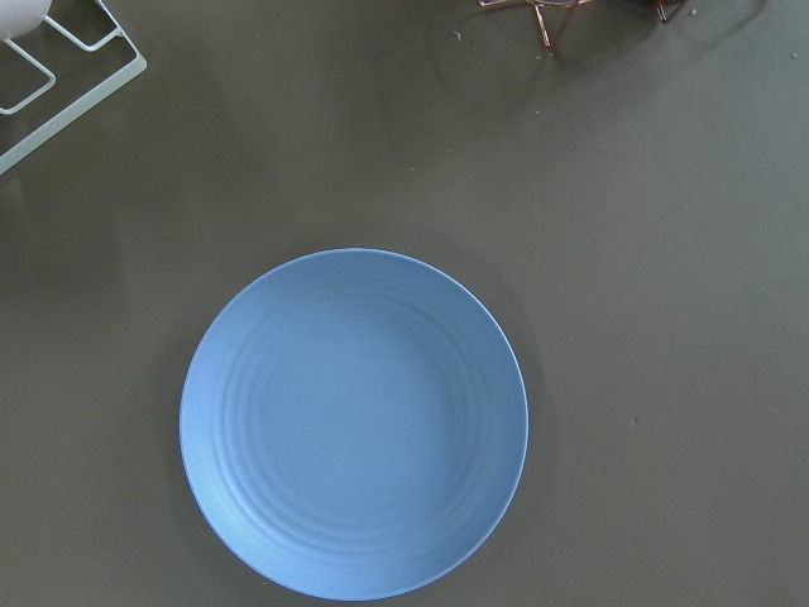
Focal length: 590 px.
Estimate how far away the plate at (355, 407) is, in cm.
39.0
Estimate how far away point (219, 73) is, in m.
0.431
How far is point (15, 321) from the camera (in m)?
0.414
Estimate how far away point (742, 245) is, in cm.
42.4
